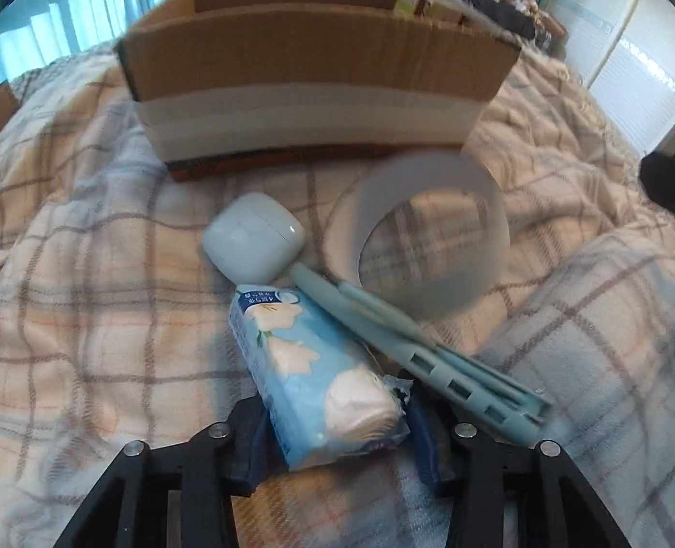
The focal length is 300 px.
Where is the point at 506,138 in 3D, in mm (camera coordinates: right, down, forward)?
(146, -122, 211)

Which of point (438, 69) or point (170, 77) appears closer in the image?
point (170, 77)

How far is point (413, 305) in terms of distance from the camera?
0.473 feet

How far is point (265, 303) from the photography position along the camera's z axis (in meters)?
0.111

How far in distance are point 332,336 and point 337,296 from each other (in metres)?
0.014

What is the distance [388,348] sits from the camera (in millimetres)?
97

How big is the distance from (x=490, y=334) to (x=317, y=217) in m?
0.113

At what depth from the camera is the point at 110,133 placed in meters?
0.168

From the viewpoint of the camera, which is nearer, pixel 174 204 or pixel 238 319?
pixel 238 319

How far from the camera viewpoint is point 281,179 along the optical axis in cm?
17.1

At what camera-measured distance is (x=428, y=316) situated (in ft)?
0.468

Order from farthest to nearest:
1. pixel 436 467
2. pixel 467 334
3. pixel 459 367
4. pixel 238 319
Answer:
1. pixel 467 334
2. pixel 238 319
3. pixel 459 367
4. pixel 436 467

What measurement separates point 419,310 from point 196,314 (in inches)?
4.40

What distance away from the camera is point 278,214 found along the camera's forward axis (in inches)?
5.87

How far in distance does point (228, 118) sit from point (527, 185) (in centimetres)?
20.7

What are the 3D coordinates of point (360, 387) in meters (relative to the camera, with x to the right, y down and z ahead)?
(0.007, 0.035, 0.087)

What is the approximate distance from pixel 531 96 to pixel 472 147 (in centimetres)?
19.5

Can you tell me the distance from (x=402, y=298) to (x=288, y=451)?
9.2cm

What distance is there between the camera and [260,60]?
106mm

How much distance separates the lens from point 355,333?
10.4 centimetres

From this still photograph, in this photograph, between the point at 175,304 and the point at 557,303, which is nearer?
the point at 557,303

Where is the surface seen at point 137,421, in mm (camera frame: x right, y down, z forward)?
(-96, 68, 104)

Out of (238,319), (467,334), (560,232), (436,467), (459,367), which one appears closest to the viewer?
(436,467)
